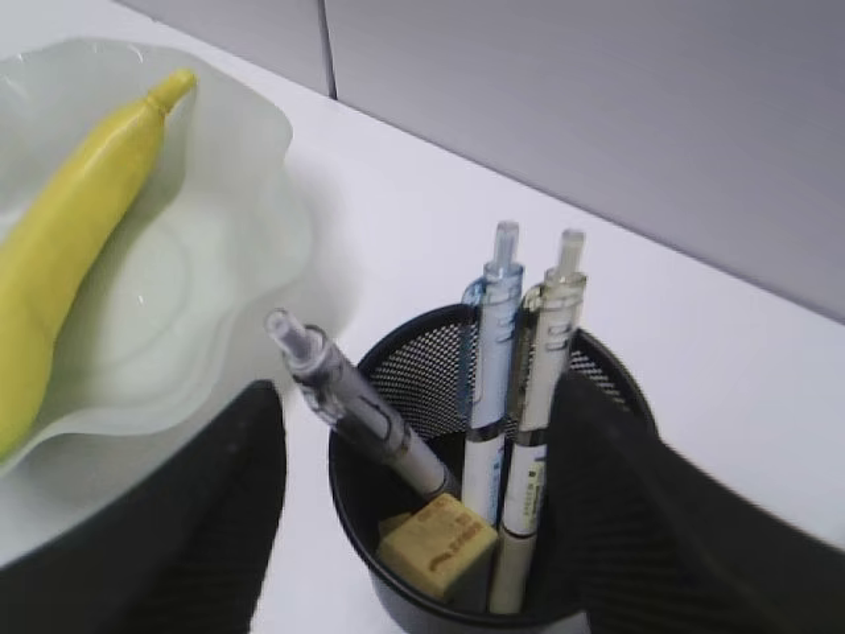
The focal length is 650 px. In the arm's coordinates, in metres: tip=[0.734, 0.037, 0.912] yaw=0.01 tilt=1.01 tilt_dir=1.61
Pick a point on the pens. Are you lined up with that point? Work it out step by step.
Pens: at (494, 377)
Spot straight below the gripper: (429, 516)
Error right in the picture ≈ 0.017 m
Error up in the picture ≈ 0.023 m
Picture right, in the arm's axes = (cos(yaw), sin(yaw)) = (cos(0.01), sin(0.01)) = (1.000, 0.010)
Picture up, in the arm's axes = (-sin(yaw), cos(yaw)) = (-0.010, 1.000)
Move = error right × picture right + error up × picture up = 0.017 × (1.000, 0.010) + 0.023 × (-0.010, 1.000) = (0.017, 0.023) m
New position = tip + move = (0.734, 0.037) + (0.017, 0.023) = (0.751, 0.060) m
Length of the move = √(0.017² + 0.023²) = 0.029 m
Lined up (within 0.02 m)? 0.029 ≥ 0.02, so no
